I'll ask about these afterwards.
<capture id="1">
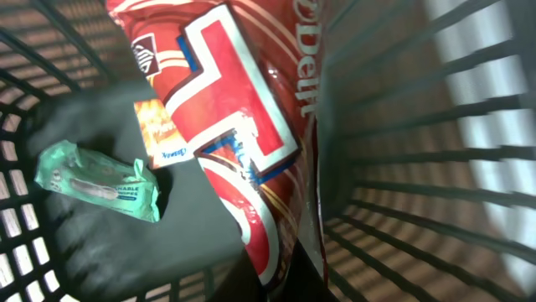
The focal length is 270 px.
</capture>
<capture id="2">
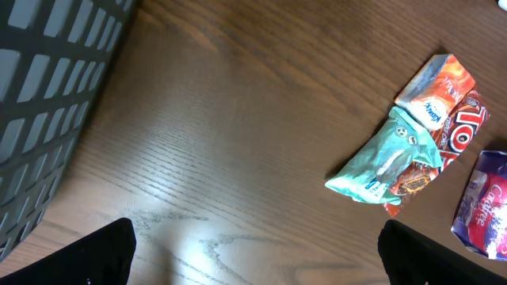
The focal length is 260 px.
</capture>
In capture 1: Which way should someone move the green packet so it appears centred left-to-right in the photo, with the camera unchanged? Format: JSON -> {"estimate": "right"}
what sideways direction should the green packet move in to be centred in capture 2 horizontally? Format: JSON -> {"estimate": "left"}
